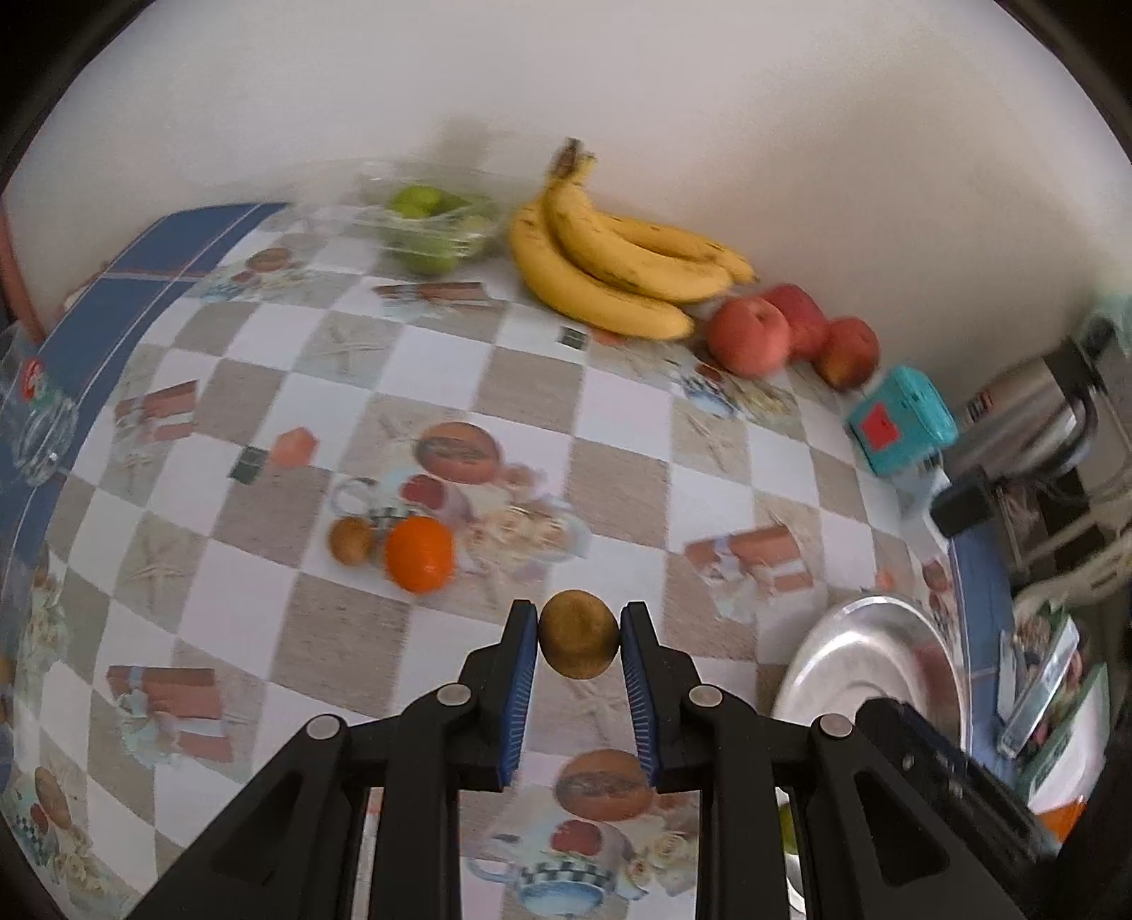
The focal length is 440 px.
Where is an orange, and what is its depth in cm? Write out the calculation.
Pixel: (418, 548)
Edges: (419, 516), (419, 593)
Size in pixels = 593 - 516 = 77 px
True size ≈ 3.6 cm
Depth = focal length · true size / size in pixels = 440 · 3.6 / 77 = 20.6 cm
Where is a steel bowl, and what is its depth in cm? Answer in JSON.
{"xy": [874, 647], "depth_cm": 25.9}
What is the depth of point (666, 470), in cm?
28.1
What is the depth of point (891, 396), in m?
0.315
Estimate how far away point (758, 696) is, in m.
0.226
